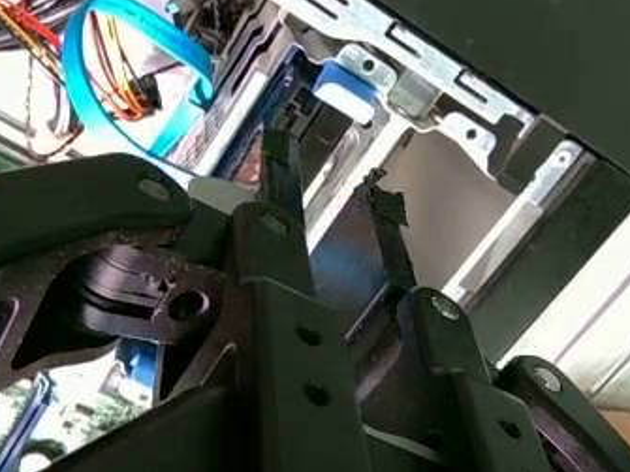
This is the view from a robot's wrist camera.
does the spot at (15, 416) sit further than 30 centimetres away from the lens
Yes.

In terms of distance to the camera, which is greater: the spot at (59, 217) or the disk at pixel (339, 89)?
The disk at pixel (339, 89).

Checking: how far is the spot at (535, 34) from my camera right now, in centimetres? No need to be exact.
19 centimetres.

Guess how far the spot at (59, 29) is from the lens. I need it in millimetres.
282 millimetres.

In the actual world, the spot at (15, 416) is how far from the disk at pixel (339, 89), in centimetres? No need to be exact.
31 centimetres.

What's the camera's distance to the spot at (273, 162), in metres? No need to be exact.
0.15 metres.

